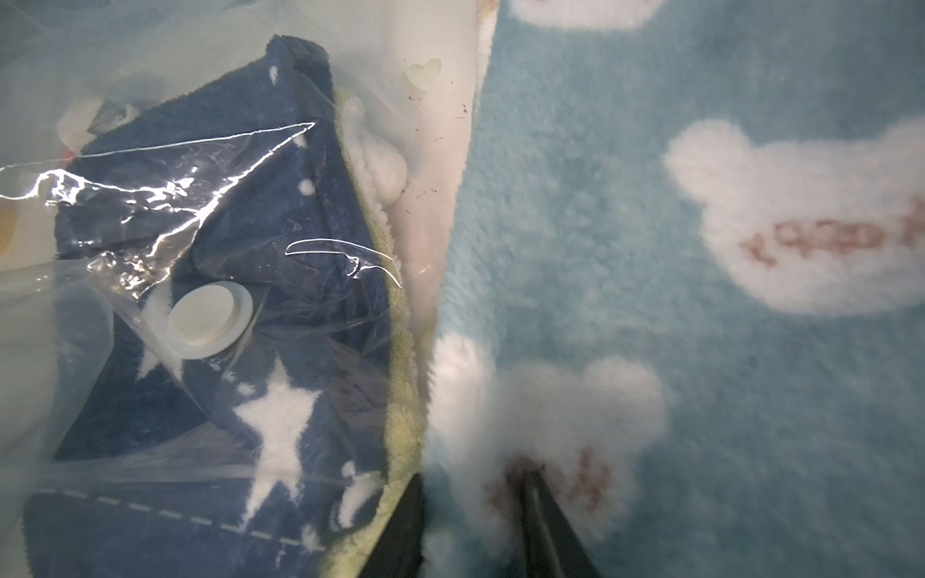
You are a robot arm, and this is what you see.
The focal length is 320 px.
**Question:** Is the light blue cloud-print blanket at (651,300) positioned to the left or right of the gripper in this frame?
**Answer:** Right.

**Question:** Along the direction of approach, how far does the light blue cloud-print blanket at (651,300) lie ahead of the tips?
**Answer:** Approx. 0.9 inches.

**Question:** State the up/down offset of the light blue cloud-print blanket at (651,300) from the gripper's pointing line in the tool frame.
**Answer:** Up by 1.8 inches.

